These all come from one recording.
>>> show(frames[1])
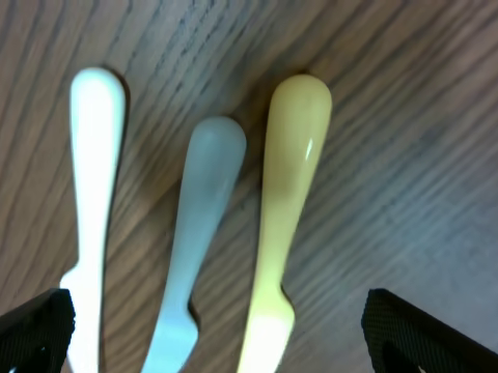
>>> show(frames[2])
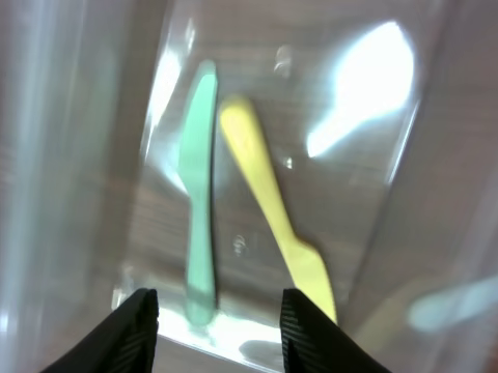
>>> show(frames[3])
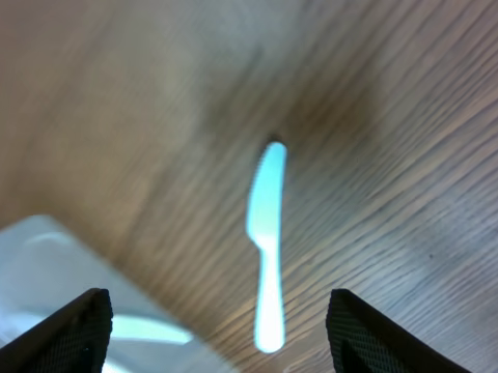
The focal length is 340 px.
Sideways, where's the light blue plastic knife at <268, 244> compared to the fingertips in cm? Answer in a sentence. Lining my fingers up with the light blue plastic knife at <268, 244> takes a sideways move of 4.1 centimeters right.
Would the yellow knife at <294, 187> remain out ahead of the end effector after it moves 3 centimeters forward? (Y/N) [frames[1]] Y
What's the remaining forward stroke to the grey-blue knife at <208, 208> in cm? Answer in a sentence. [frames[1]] Counting only the direction the gripper points, the grey-blue knife at <208, 208> is ahead of the jaw tips by 5.7 centimeters.
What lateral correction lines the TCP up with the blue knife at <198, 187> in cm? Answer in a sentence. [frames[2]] The left-right offset of the blue knife at <198, 187> with respect to the end effector is 1.1 centimeters left.
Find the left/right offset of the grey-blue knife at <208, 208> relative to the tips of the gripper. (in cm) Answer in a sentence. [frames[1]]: To line the gripper up with the grey-blue knife at <208, 208>, it needs to move 0.2 centimeters left.
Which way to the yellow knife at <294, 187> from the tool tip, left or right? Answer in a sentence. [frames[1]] To grasp the yellow knife at <294, 187>, the jaws have to slide right.
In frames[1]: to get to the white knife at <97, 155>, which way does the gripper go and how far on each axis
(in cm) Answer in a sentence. The displacement from the fingertips to the white knife at <97, 155> in the end-effector frame is 5.0 centimeters left, 2.3 centimeters up and 6.3 centimeters forward.
